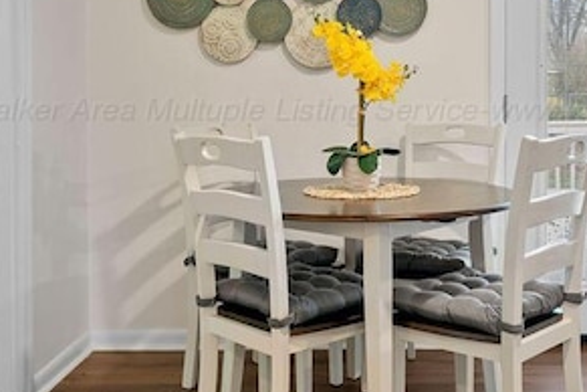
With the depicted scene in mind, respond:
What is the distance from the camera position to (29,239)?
3.01m

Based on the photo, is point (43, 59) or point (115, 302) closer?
point (43, 59)

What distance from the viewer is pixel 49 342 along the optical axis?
324cm

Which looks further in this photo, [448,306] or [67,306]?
[67,306]

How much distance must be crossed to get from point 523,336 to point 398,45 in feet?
5.40

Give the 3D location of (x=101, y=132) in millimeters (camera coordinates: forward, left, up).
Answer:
(3585, 808, 277)

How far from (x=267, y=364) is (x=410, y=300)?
0.62 m

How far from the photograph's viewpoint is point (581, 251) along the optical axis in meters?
2.27

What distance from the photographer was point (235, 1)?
3447 millimetres

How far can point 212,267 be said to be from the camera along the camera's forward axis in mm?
2418

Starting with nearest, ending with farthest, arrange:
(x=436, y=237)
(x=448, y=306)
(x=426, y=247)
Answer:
(x=448, y=306)
(x=426, y=247)
(x=436, y=237)

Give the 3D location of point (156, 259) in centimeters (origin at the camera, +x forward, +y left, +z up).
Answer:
(363, 58, -26)

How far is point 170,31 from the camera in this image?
11.5 feet

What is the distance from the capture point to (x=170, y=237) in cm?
362

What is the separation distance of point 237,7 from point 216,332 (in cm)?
160

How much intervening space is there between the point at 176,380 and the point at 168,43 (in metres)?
1.37

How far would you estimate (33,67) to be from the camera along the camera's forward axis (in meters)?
2.98

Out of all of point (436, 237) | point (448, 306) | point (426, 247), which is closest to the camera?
point (448, 306)

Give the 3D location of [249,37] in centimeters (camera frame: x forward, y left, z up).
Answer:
(346, 19, 67)

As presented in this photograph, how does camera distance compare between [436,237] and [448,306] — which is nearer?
[448,306]

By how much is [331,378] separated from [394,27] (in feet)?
4.69

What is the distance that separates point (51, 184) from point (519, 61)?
1.95 m

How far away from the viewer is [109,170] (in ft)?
11.8
